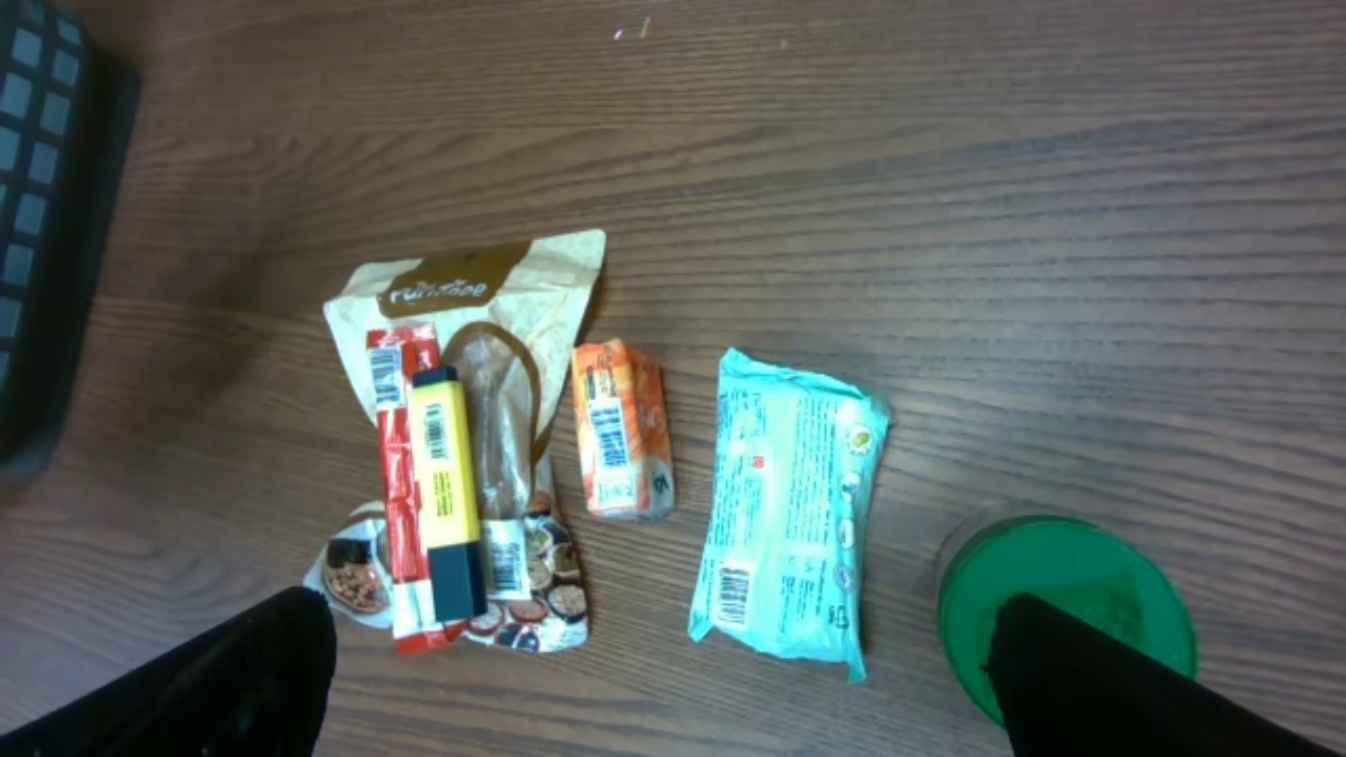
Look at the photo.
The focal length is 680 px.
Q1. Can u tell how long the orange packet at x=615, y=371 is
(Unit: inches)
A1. The length of the orange packet at x=615, y=371 is about 2.9 in.

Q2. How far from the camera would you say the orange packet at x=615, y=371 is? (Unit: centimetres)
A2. From the lens, the orange packet at x=615, y=371 is about 29.4 cm away.

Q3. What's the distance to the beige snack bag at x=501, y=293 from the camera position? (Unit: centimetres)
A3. Looking through the camera, the beige snack bag at x=501, y=293 is about 33.4 cm away.

